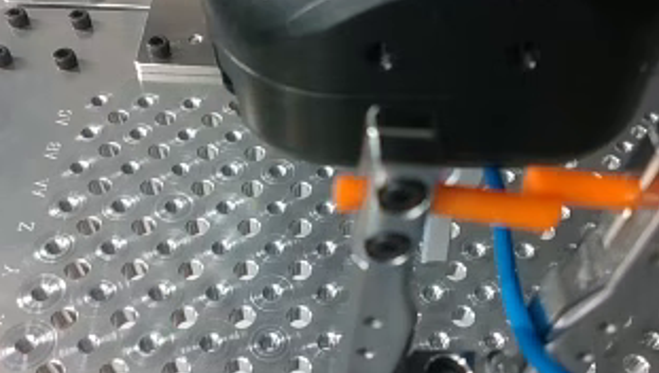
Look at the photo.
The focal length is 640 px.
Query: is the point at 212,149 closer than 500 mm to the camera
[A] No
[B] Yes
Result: B
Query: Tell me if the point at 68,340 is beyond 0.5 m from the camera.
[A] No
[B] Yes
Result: A
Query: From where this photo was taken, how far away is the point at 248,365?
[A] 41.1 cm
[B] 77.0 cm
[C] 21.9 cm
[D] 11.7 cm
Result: C
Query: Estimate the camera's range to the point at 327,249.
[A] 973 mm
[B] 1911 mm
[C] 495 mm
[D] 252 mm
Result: D
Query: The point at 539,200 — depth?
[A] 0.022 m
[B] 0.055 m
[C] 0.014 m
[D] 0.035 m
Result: B
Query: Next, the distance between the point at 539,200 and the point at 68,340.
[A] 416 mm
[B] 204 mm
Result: B
